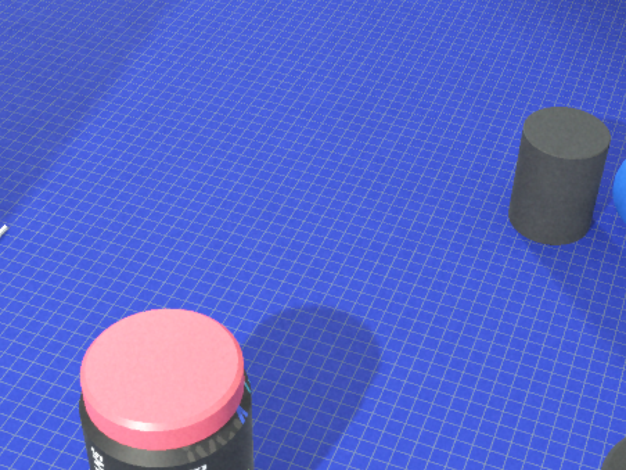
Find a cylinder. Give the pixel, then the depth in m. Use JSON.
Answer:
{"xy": [558, 175], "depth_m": 0.616}

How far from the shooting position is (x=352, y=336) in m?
0.595

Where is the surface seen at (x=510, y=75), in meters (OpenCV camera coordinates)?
(0.140, -0.113, 0.783)

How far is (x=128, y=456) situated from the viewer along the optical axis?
41.6 cm

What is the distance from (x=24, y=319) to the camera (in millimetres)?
601

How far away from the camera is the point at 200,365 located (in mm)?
425

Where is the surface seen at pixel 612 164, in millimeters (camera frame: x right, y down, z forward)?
(193, -45, 710)

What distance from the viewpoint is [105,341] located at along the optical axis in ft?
1.422

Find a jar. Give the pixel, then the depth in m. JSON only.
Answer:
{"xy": [169, 440], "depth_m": 0.409}

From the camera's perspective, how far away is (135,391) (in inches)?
16.35

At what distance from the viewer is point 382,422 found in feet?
1.812

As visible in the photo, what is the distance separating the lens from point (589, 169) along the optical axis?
0.615 meters
